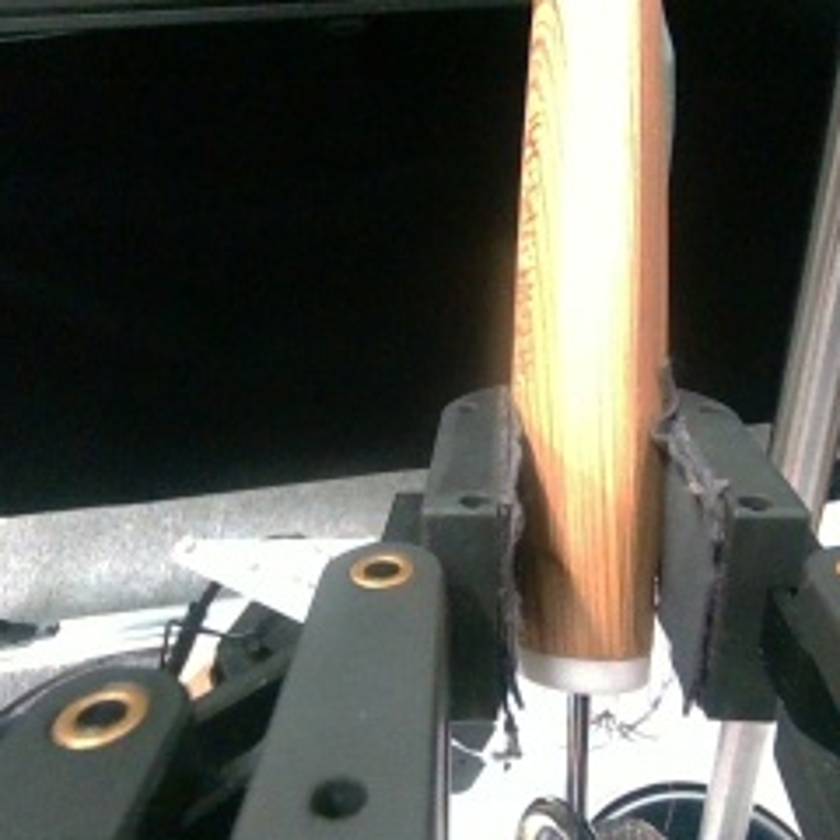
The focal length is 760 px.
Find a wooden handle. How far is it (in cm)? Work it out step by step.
Pixel: (596, 124)
Opposite edges: (516, 343), (663, 348)
Apparent size = √((663 − 516)² + (348 − 343)²) = 147 px
Real size ≈ 2.0 cm
Depth = focal length × real size ÷ apparent size = 760 × 2.0 ÷ 147 = 10.3 cm
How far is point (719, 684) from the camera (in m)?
0.080
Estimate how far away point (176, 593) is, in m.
1.448
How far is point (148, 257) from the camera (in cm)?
113.0
